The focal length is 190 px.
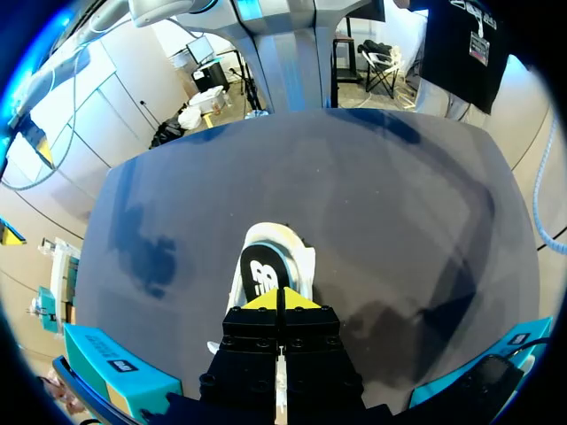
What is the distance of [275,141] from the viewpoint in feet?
1.337

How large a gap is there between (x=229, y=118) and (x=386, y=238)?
2113 mm

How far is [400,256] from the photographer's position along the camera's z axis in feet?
0.823

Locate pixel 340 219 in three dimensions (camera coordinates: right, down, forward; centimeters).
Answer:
(9.7, 0.4, 29.9)

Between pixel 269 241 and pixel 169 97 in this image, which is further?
pixel 169 97

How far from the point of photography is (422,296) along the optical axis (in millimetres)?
214

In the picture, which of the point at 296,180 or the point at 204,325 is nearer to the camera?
the point at 204,325

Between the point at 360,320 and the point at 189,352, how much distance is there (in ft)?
0.961

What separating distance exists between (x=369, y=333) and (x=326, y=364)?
228 mm

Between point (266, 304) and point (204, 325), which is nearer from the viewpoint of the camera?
point (266, 304)

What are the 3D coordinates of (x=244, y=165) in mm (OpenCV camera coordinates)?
(-82, -113, 392)

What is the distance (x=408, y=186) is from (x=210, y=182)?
414mm

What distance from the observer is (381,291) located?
9.28 inches

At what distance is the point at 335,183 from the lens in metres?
0.330

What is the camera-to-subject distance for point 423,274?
228 mm

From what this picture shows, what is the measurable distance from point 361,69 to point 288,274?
2.965m

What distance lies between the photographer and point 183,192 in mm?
395

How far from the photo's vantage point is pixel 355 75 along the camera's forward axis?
177.9cm

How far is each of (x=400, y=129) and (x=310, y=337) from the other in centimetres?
49.6

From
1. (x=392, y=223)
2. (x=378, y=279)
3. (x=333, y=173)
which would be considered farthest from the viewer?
(x=333, y=173)

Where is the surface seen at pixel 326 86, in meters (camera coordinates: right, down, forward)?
(0.201, -0.589, 0.679)

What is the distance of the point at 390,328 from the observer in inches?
8.13

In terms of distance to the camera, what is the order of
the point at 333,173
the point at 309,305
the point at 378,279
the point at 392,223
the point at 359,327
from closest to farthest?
1. the point at 309,305
2. the point at 359,327
3. the point at 378,279
4. the point at 392,223
5. the point at 333,173
